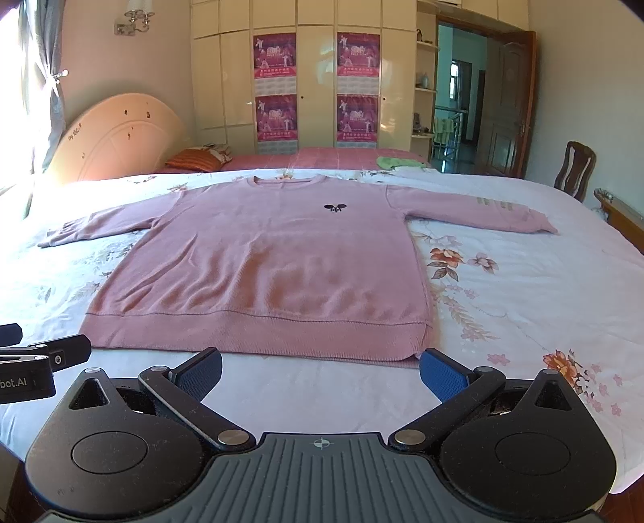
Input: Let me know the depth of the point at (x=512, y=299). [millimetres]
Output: It's about 315 millimetres away.
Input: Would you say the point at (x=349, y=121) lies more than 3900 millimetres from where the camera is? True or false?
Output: false
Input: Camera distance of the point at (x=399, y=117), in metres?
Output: 2.389 metres.
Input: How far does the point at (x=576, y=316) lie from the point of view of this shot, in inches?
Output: 11.1 inches from the camera.
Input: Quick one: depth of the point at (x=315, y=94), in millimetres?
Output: The point at (x=315, y=94) sits about 2269 millimetres away.
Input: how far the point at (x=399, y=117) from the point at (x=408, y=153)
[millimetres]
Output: About 646 millimetres.
